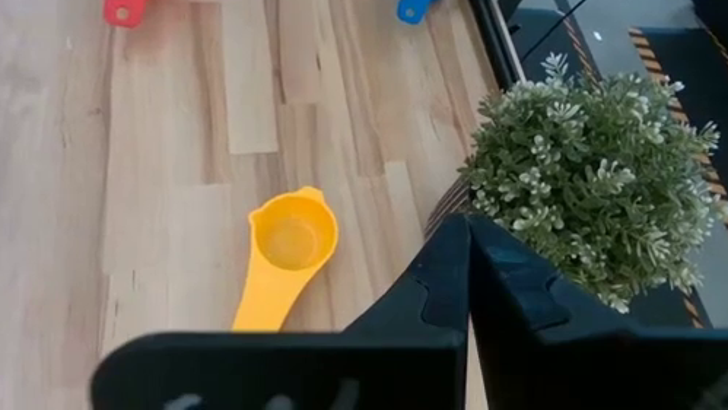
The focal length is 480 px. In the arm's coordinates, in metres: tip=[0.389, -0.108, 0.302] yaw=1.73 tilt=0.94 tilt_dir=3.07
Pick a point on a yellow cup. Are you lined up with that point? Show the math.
Yellow cup: at (293, 226)
Spot straight below the gripper: (320, 376)
Offset right in the image ≈ -0.037 m
Offset up in the image ≈ 0.111 m
Image right, in the arm's axes = (cos(yaw), sin(yaw)) = (cos(1.73), sin(1.73)) = (-0.159, 0.987)
Image up, in the arm's axes = (-sin(yaw), cos(yaw)) = (-0.987, -0.159)
Move = offset right · image right + offset up · image up = -0.037 · (-0.159, 0.987) + 0.111 · (-0.987, -0.159) = (-0.104, -0.054) m
Goal = tip + move = (0.389, -0.108) + (-0.104, -0.054) = (0.285, -0.162) m
Length of the move = √((-0.104)² + (-0.054)²) = 0.117 m
Lined up (within 0.02 m)? 0.117 ≥ 0.02, so no
